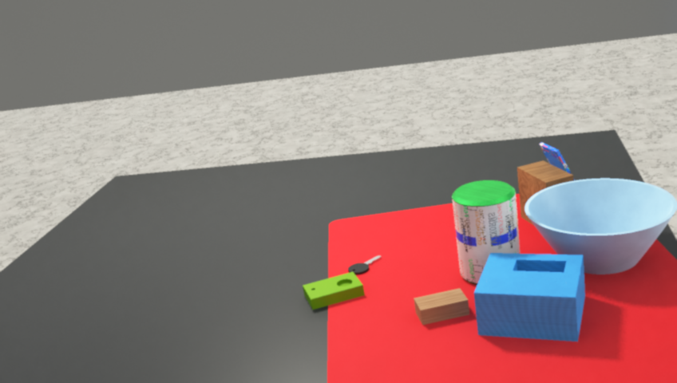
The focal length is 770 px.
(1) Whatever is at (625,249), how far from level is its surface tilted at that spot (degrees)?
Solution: 59
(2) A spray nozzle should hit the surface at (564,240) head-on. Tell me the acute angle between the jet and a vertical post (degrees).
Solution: 61
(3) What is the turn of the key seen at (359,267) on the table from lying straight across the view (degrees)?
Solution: 59
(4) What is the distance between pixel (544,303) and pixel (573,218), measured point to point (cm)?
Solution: 24
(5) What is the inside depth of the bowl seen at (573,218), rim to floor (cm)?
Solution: 6
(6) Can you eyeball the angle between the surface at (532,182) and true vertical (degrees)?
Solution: 0
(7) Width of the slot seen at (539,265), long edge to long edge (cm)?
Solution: 3
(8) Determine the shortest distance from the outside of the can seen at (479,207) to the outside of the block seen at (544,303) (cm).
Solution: 1
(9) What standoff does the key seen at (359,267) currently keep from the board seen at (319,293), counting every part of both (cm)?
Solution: 2
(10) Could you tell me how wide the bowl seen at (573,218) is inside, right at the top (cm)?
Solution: 16
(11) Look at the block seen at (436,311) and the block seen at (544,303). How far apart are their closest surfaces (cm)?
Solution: 2
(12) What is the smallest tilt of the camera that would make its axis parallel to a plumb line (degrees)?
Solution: 70
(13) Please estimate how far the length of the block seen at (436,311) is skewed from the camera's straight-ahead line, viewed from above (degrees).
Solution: 84
